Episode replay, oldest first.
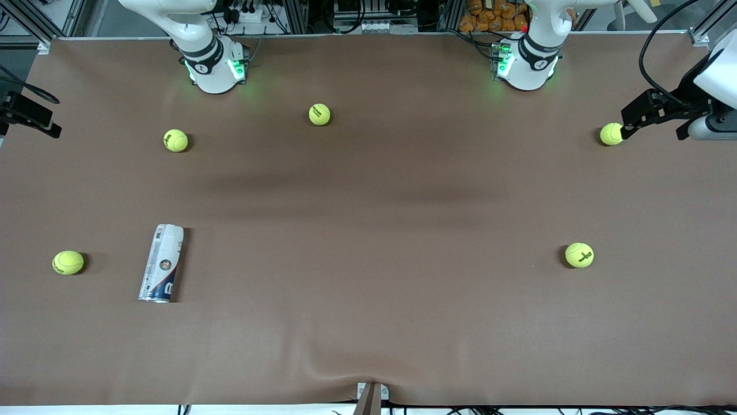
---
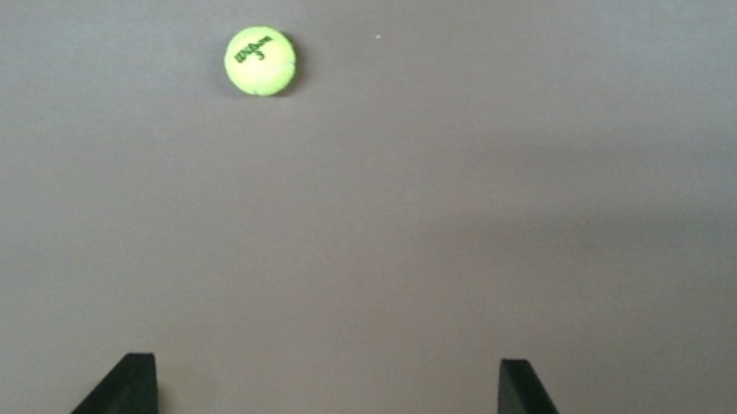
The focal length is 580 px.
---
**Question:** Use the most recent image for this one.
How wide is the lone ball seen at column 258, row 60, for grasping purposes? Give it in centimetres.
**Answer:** about 7.2cm

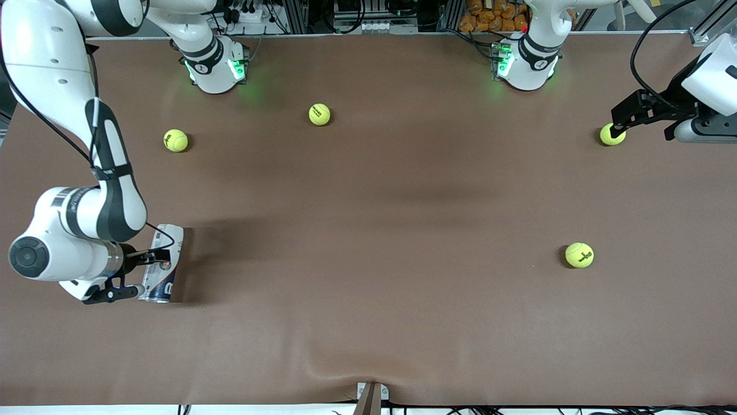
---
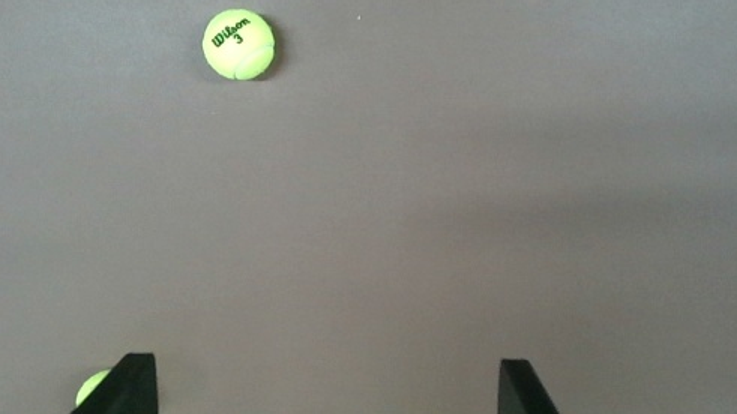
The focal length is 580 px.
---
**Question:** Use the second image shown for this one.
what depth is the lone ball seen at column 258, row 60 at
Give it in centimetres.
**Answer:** about 56.3cm

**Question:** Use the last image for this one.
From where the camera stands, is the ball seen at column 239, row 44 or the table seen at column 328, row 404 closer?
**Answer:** the ball

